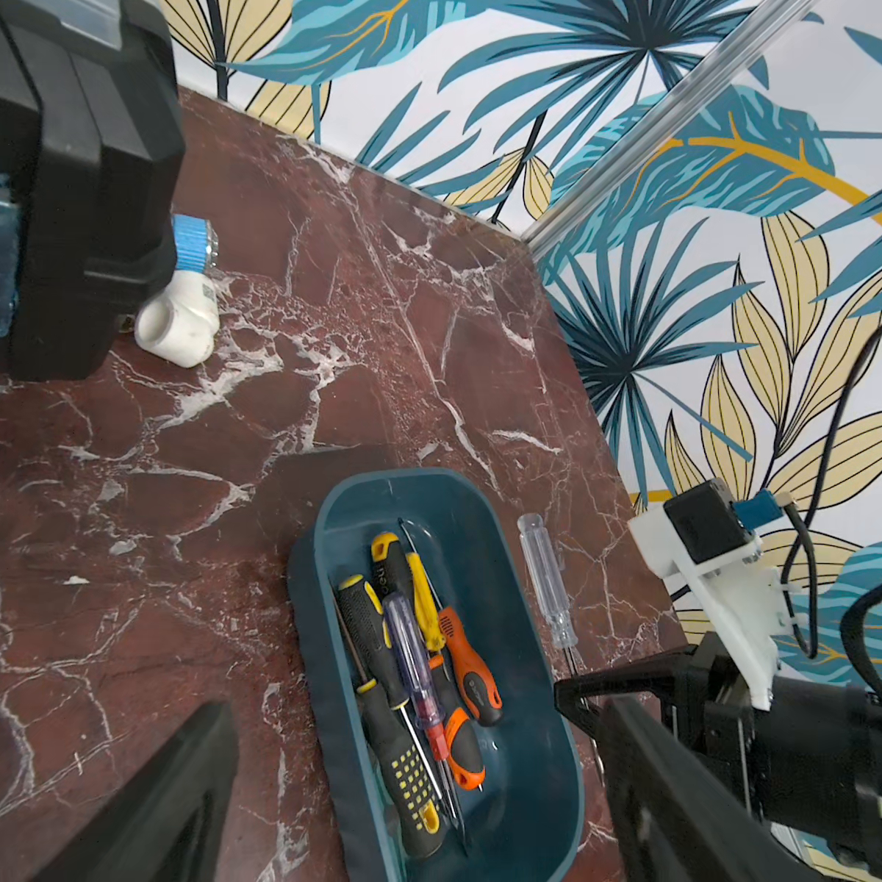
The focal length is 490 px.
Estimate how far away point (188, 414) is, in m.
0.329
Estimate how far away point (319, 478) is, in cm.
37.5
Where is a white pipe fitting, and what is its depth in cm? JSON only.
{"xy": [176, 323], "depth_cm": 30.1}
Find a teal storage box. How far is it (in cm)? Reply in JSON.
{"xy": [523, 813], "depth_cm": 34.4}
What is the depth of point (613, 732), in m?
0.090
